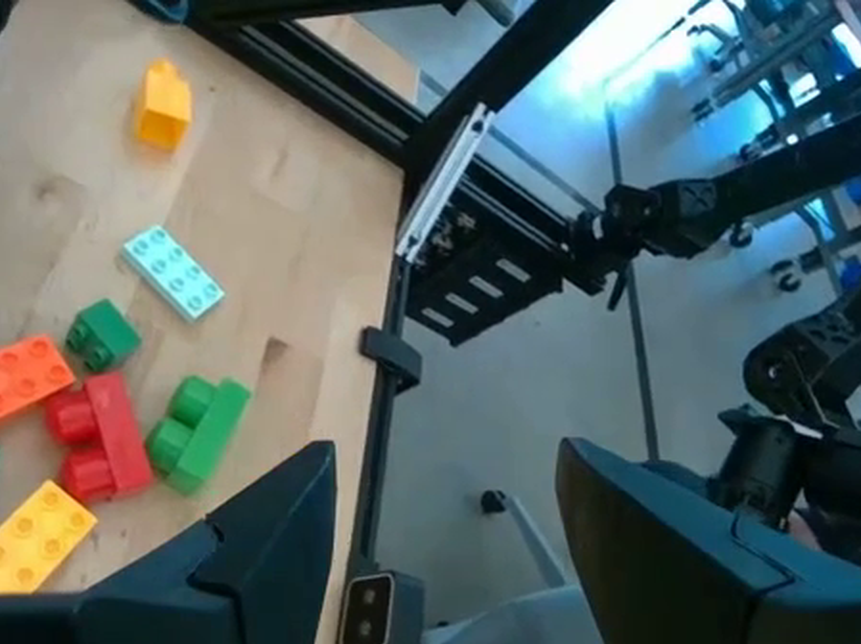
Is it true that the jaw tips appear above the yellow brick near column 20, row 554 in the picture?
Yes.
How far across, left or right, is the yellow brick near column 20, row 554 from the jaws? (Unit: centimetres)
17.8 centimetres to the left.
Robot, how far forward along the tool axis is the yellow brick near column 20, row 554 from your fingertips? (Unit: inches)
~5.4 inches.
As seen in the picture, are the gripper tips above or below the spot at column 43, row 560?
Above.
